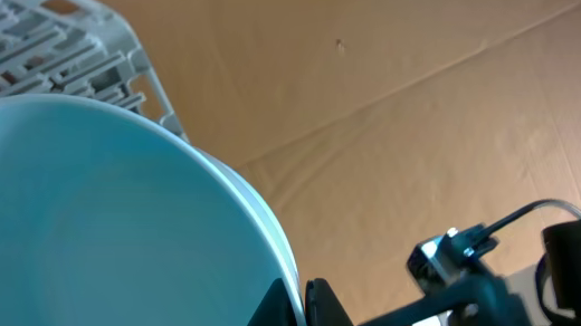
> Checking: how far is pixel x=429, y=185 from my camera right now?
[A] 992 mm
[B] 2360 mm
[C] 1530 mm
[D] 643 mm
D
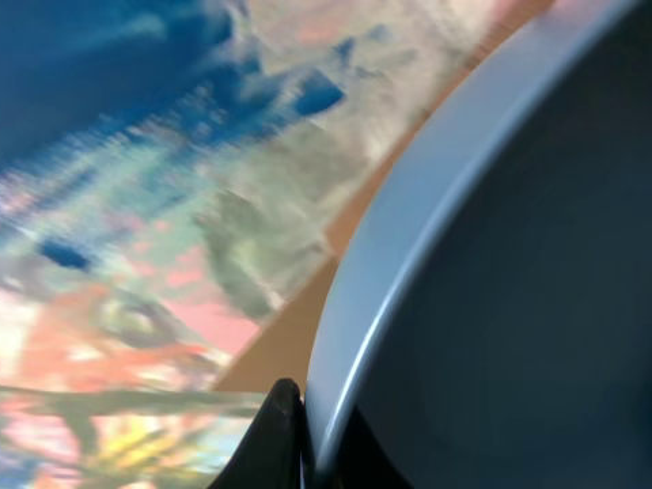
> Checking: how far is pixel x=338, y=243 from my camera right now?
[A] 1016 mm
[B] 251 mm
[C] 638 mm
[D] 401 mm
C
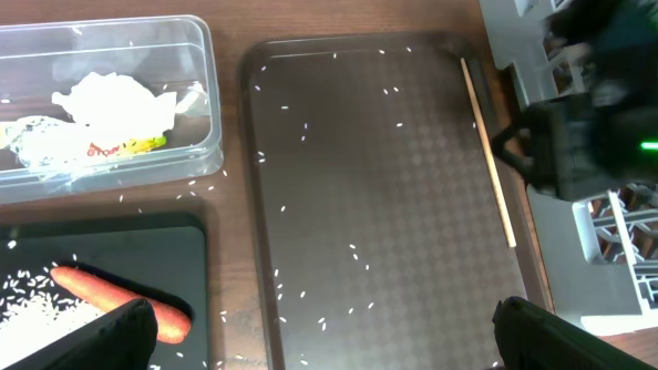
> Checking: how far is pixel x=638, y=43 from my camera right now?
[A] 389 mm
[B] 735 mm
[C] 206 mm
C
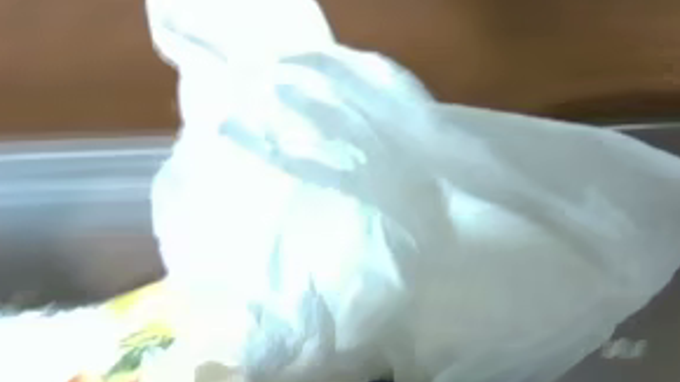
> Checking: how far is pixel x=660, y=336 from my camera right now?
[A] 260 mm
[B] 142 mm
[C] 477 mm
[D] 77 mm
A
